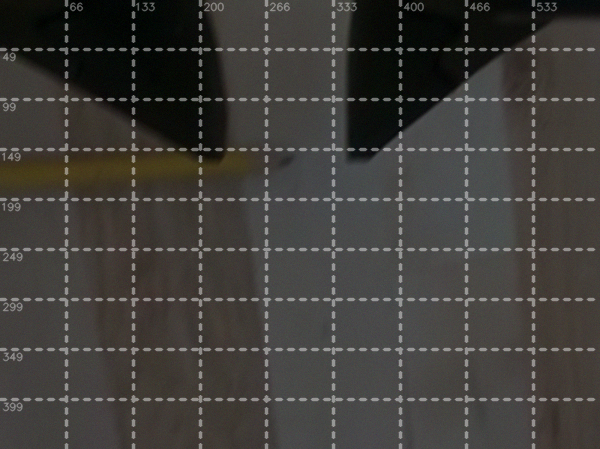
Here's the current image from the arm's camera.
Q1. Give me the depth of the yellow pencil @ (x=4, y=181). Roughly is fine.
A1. 17 centimeters

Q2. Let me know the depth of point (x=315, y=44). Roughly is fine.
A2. 18 centimeters

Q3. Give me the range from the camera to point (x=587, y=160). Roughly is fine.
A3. 20 centimeters

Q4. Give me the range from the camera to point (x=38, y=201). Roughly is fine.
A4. 17 centimeters

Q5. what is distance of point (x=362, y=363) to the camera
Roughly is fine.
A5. 19 centimeters

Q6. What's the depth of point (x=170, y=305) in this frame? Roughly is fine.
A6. 18 centimeters

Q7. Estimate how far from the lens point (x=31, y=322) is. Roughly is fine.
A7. 17 centimeters

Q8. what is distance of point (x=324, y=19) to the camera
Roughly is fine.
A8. 18 centimeters

